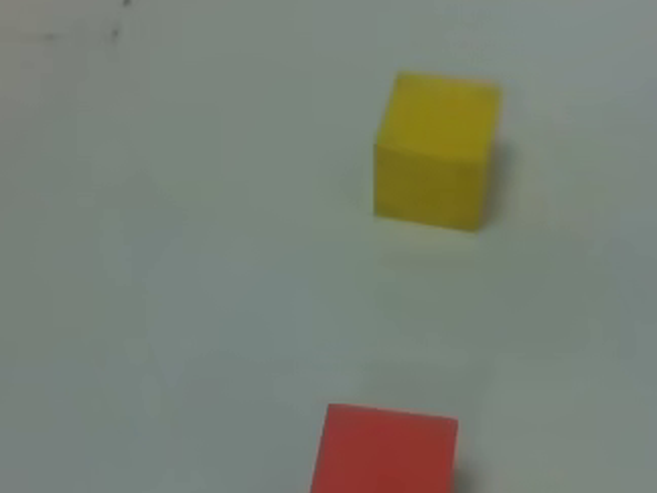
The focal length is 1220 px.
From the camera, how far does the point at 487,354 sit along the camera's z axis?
42.9 cm

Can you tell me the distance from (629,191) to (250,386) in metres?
0.17

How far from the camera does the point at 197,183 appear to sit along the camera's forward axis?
19.19 inches

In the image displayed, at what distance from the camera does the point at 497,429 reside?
409 mm

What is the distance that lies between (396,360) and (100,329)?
108 millimetres

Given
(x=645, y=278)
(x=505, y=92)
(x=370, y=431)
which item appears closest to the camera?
(x=370, y=431)

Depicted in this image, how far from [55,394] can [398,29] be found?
231mm

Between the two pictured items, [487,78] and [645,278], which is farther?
[487,78]

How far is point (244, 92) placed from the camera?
20.59 inches

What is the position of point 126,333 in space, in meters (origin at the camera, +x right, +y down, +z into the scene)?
(-0.073, 0.031, 0.438)

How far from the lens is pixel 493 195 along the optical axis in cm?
48.0

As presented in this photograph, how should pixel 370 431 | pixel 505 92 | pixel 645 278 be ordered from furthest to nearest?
1. pixel 505 92
2. pixel 645 278
3. pixel 370 431

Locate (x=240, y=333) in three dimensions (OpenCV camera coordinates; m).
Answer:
(-0.032, 0.031, 0.437)

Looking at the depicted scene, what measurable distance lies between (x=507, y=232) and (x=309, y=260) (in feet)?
0.25

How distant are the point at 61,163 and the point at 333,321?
13.8cm

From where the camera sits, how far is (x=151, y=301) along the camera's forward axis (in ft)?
1.47

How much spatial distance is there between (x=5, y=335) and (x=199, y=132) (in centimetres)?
12.2

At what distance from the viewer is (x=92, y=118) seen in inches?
20.23

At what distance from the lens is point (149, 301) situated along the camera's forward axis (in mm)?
448

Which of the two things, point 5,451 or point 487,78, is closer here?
point 5,451

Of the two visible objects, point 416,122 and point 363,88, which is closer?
point 416,122

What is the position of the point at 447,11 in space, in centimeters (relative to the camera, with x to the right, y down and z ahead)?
(5.3, -10.5, 55.6)

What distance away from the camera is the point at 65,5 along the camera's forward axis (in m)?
0.56
